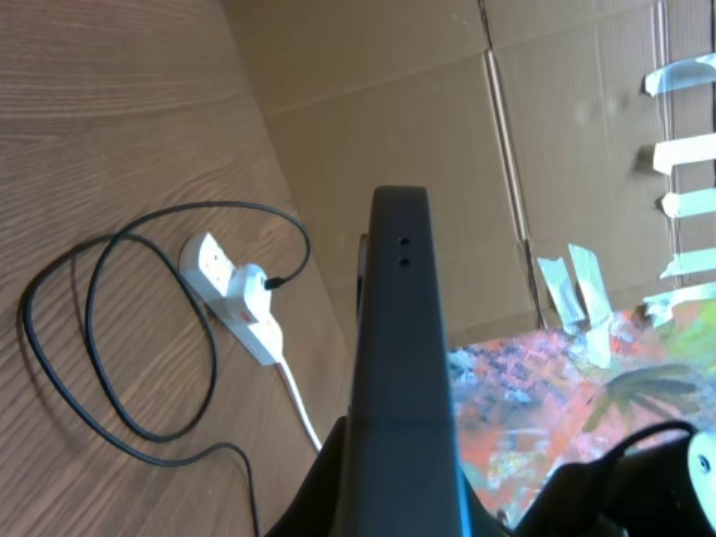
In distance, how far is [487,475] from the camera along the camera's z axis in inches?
49.87

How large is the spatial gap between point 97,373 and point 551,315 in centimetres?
93.3

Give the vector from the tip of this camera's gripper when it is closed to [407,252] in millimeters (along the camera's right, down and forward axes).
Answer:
(5, -37, 6)

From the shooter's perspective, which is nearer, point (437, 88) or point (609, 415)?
point (437, 88)

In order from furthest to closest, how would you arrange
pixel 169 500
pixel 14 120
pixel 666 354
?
1. pixel 666 354
2. pixel 169 500
3. pixel 14 120

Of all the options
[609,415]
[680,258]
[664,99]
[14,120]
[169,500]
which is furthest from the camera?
[609,415]

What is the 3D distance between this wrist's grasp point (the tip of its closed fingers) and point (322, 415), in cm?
76.8

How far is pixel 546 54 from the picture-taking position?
861mm

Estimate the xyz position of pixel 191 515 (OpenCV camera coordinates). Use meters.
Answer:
(-0.147, 0.220, 0.441)

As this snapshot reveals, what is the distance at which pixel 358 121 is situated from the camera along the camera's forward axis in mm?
936

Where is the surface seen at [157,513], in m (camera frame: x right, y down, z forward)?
(-0.161, 0.199, 0.401)

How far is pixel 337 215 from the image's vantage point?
1.009 metres

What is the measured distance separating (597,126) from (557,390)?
62.5 cm

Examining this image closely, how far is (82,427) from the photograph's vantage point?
353 mm

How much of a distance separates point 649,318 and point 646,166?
0.355 meters

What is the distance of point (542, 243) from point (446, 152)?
283 mm

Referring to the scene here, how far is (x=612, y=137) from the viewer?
0.905 metres

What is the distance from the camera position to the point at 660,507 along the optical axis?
205mm

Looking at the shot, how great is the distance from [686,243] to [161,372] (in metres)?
1.031

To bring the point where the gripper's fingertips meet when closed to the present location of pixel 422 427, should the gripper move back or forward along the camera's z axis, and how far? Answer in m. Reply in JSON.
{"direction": "back", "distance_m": 0.026}

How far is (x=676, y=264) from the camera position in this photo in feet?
3.267

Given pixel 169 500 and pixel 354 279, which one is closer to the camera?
pixel 169 500

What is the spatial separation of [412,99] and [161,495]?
762 mm

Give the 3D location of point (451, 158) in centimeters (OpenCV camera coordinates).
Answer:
(18.6, -21.6, 94.8)

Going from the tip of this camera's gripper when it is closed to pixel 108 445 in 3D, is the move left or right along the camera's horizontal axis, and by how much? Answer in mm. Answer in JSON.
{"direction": "left", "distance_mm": 190}

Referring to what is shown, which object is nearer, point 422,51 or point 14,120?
point 14,120

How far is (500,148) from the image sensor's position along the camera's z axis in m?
0.932
